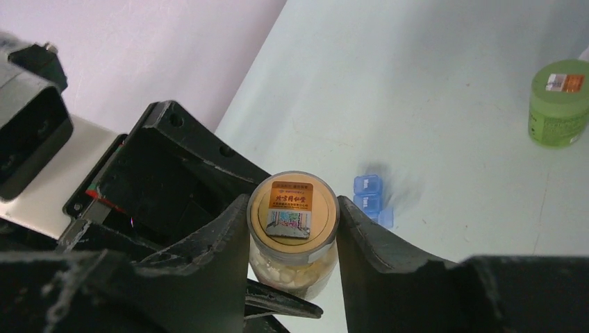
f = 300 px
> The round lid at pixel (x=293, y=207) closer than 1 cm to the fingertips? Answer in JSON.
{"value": false}
